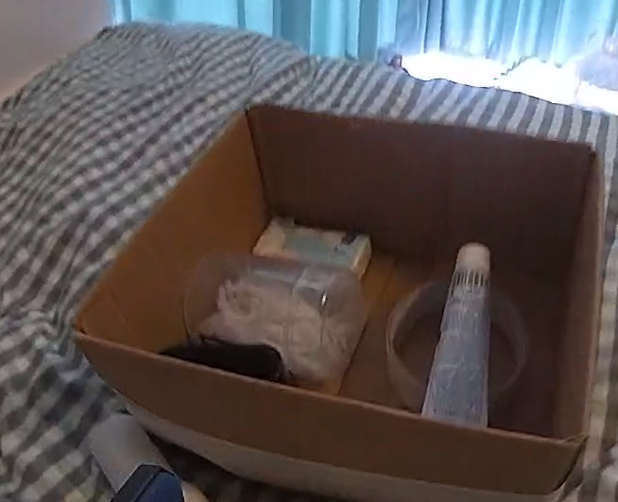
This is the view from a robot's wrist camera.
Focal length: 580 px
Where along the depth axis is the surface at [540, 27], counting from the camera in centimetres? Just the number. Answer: 216.0
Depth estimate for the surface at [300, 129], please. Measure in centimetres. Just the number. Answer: 35.9
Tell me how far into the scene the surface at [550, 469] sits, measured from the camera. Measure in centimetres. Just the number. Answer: 18.8
